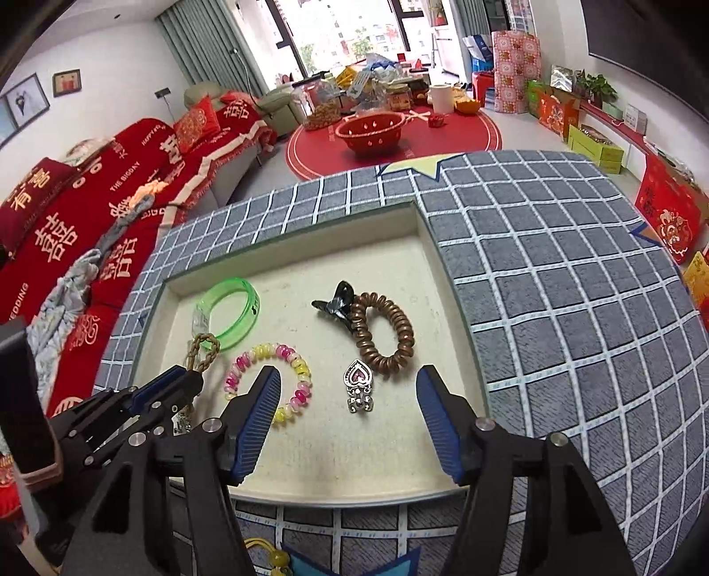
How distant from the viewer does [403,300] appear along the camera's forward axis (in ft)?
0.66

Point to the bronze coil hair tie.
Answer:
[383, 337]

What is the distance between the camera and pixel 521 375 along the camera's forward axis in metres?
0.14

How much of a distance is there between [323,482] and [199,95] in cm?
277.0

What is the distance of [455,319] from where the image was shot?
0.524 ft

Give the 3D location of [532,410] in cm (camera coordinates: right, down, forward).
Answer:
(11.4, 6.6, 12.9)

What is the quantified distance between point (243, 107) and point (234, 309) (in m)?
2.07

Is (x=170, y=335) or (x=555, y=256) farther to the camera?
(x=170, y=335)

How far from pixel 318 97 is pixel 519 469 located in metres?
1.30

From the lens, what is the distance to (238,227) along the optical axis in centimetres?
34.9

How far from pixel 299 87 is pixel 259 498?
3.623ft

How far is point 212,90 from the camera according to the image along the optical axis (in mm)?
1750

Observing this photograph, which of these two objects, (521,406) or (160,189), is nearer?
(521,406)

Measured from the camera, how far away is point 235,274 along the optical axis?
0.27 metres

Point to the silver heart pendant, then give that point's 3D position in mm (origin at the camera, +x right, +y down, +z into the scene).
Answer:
(359, 386), at (8, 52, 166)

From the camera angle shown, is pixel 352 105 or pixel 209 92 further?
pixel 209 92

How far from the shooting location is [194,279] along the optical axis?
0.27 meters

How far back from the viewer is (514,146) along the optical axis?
124.1cm

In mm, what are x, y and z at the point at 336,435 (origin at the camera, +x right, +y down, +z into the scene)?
(-6, 83, 156)
